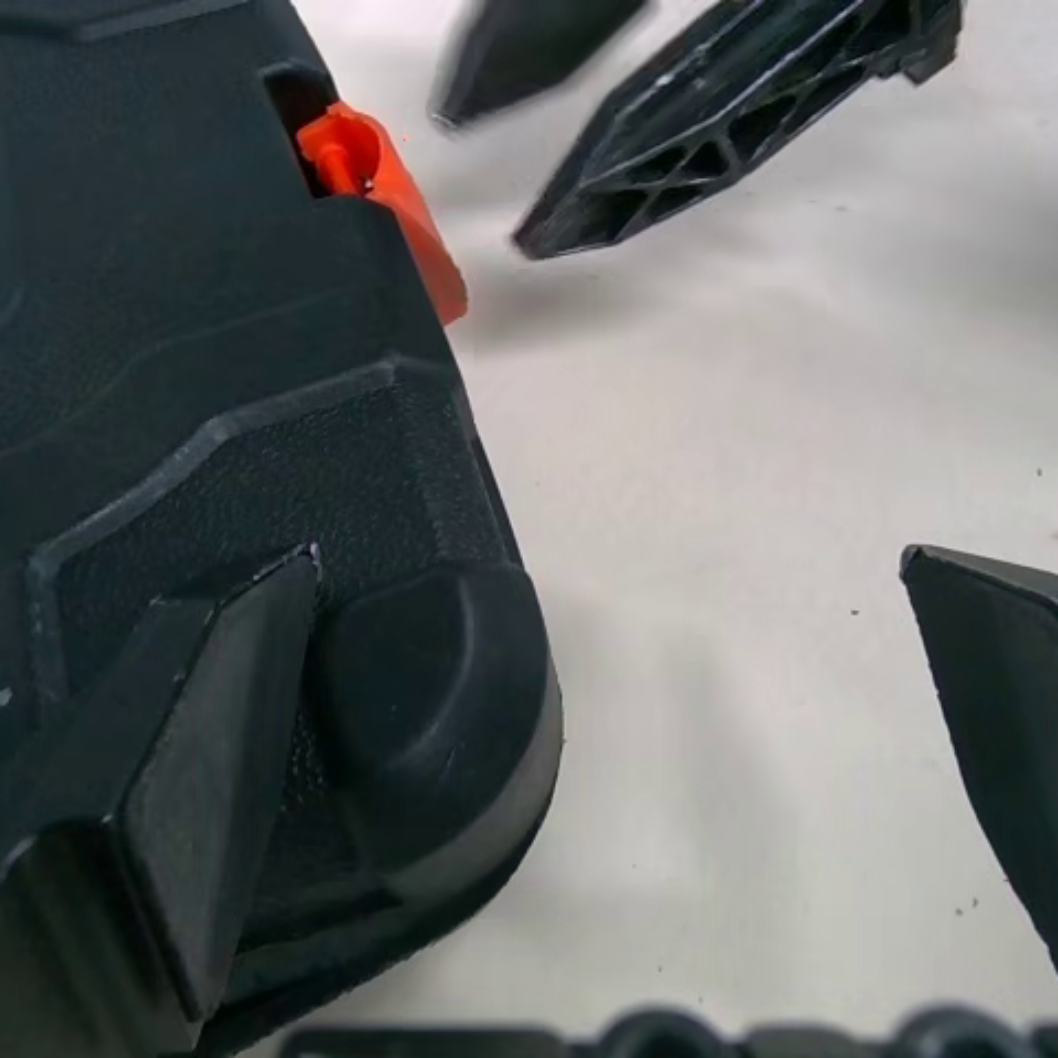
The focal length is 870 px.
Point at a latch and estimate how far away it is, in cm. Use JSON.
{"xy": [378, 186], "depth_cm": 14.3}
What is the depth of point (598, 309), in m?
0.199
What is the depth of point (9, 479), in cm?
10.7
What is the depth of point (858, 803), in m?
0.145
